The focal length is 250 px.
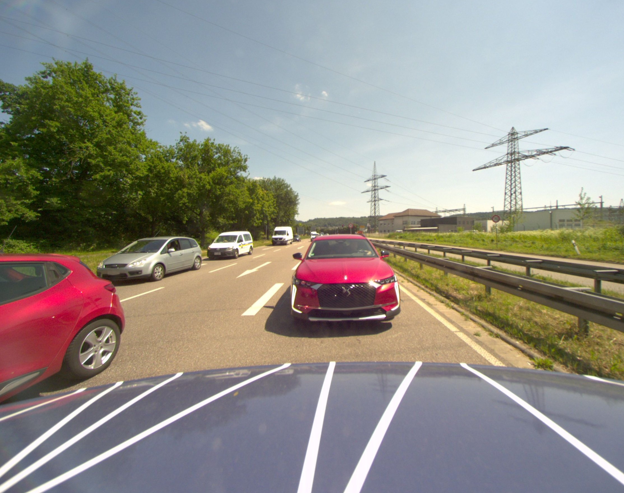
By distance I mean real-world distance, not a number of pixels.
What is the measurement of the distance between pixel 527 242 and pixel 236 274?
1103 inches

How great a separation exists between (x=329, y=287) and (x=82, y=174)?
25139 mm

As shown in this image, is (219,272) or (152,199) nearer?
(219,272)

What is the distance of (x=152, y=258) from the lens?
9.48 metres

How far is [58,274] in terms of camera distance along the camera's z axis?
3.12 meters

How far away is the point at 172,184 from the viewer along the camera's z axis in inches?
831

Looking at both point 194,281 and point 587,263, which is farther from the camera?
point 587,263

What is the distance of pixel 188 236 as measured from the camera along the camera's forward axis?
40661mm

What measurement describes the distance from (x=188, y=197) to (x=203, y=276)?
12848mm

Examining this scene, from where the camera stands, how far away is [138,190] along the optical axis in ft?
69.4

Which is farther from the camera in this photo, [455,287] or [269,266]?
[269,266]

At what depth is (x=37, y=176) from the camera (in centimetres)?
1713

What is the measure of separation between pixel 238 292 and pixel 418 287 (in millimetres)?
5177

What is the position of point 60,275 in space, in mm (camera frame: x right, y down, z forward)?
(-2771, 309, 3108)

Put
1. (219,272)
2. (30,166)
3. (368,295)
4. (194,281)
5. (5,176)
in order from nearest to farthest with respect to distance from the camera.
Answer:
(368,295)
(194,281)
(219,272)
(5,176)
(30,166)

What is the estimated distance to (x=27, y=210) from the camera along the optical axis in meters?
17.1

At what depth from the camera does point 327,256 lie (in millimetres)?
6191

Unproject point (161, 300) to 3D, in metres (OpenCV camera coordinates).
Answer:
(-3.95, 1.41, 7.22)

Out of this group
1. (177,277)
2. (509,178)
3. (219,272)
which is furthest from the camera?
(509,178)

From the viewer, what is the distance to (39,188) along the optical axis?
1893 centimetres

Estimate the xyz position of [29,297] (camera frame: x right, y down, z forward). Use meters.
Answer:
(-2.83, 0.51, 2.86)

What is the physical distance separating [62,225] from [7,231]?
111 inches

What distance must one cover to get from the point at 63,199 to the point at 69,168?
226cm
